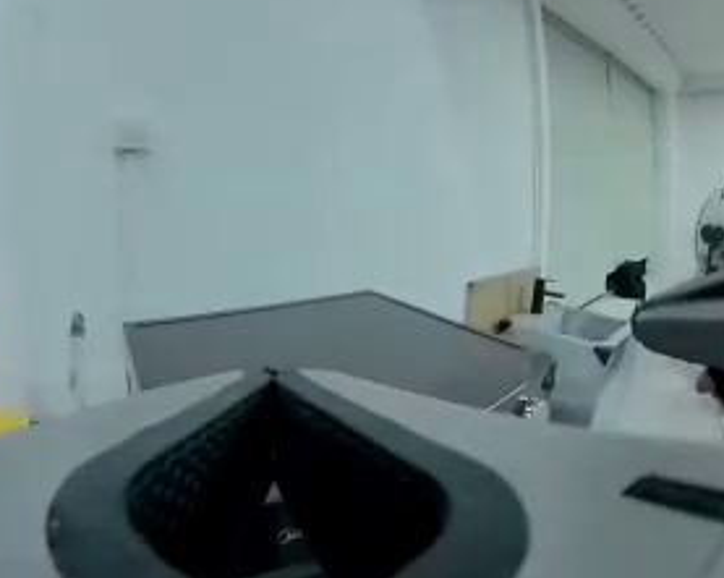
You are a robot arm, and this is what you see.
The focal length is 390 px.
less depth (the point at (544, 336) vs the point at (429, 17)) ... the point at (429, 17)
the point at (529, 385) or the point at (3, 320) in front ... the point at (529, 385)
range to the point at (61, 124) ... 0.7 m
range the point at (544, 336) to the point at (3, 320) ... 1.9 m
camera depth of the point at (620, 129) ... 3.2 m
